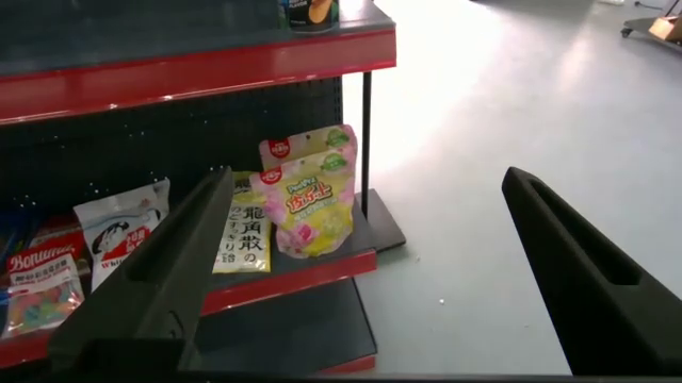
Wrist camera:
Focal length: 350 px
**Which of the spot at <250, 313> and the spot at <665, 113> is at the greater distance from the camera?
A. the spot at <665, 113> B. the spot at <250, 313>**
A. the spot at <665, 113>

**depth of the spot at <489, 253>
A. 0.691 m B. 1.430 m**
B. 1.430 m

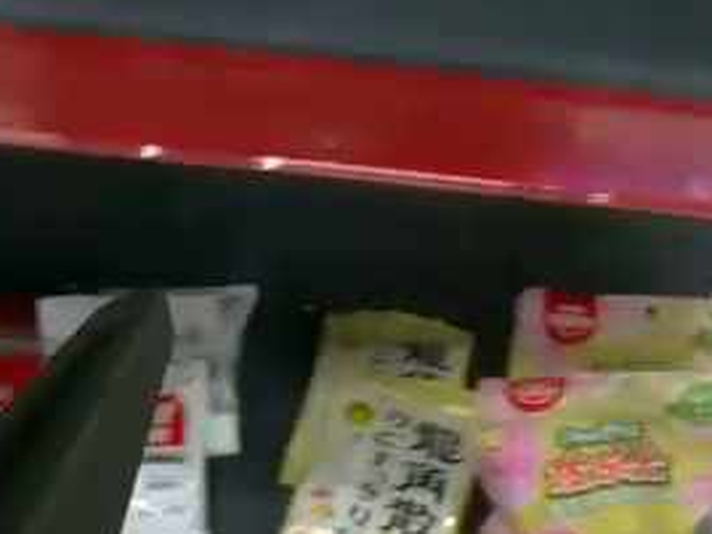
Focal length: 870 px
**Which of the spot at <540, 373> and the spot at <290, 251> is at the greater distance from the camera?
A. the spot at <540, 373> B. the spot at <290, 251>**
B. the spot at <290, 251>

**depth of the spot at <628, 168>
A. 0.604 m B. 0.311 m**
B. 0.311 m

